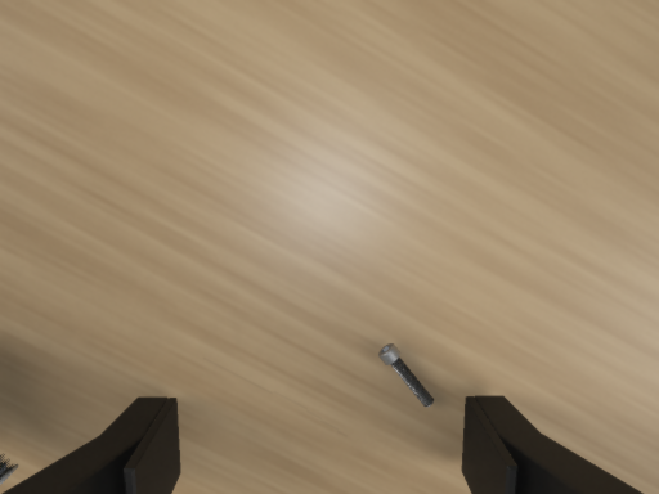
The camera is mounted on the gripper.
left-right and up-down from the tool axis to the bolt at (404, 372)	right by 2 cm, then up by 2 cm
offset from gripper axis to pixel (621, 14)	right by 7 cm, then up by 10 cm
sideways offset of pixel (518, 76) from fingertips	right by 4 cm
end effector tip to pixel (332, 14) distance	10 cm
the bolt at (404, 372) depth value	12 cm
